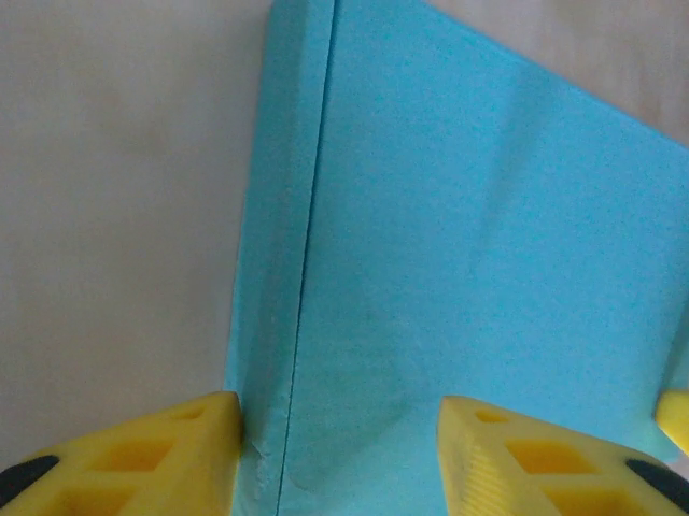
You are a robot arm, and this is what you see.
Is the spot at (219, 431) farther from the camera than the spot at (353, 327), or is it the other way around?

spot at (353, 327)

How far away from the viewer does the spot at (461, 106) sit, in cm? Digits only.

12.0

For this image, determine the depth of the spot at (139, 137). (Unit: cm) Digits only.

9.1

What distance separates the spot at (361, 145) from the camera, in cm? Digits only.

10.2

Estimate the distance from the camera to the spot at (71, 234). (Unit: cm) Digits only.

8.6

